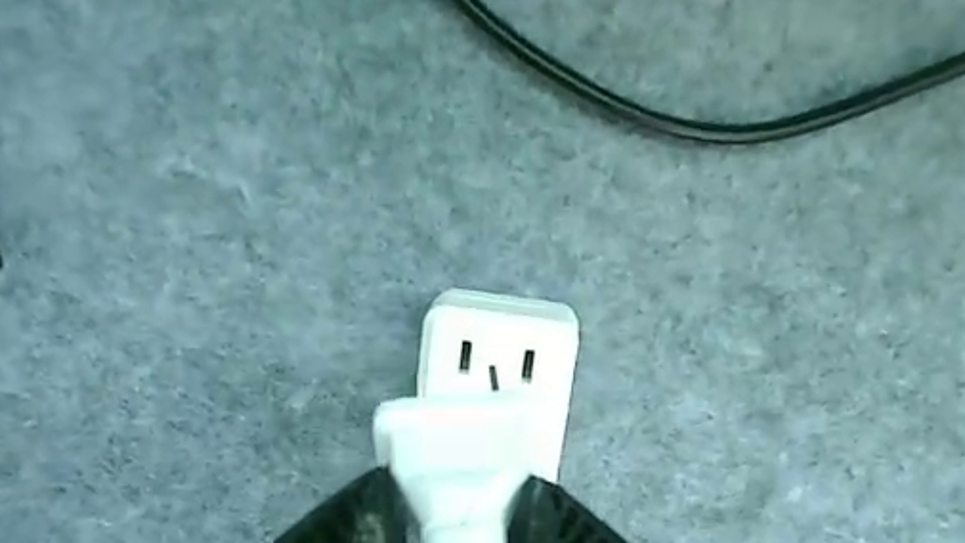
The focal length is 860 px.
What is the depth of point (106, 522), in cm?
19.2
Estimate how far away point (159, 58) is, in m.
0.17
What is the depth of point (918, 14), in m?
0.17
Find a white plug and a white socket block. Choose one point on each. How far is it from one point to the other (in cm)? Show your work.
White plug: at (457, 478), depth ~ 12.5 cm
White socket block: at (501, 345), depth ~ 16.3 cm
Offset in the image plane ~ 2.0 cm
Depth offset = 16.3 - 12.5 = 3.8 cm
Distance = sqrt(offset in the image plane**2 + depth offset**2) = sqrt(2.0**2 + 3.8**2) = 4.3 cm
